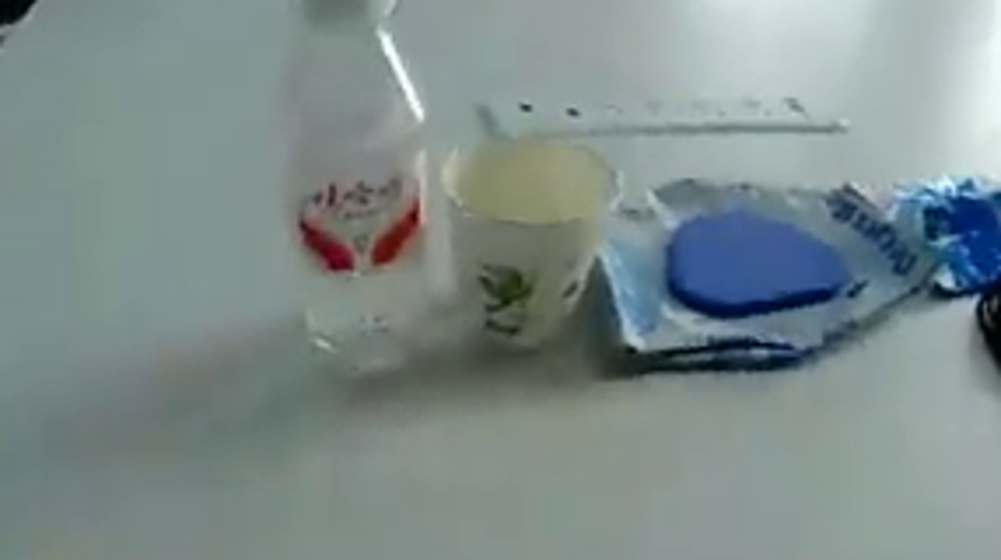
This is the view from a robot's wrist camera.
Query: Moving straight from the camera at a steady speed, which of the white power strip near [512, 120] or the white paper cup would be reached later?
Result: the white power strip
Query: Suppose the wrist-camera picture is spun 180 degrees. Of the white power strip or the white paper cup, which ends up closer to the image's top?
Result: the white paper cup
